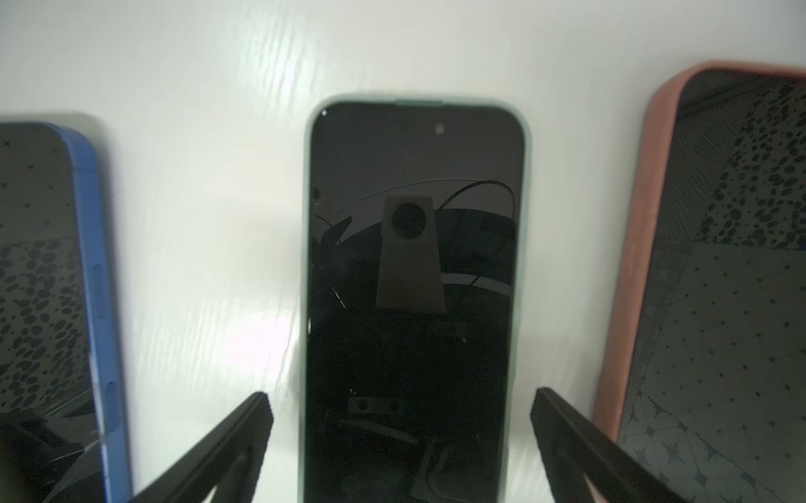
For a straight-on approach to the phone @ column 415, row 189, shift the end effector 5 millimetres right and 61 millimetres up.
The approach-axis offset between the TCP and the phone @ column 415, row 189 is 29 millimetres.
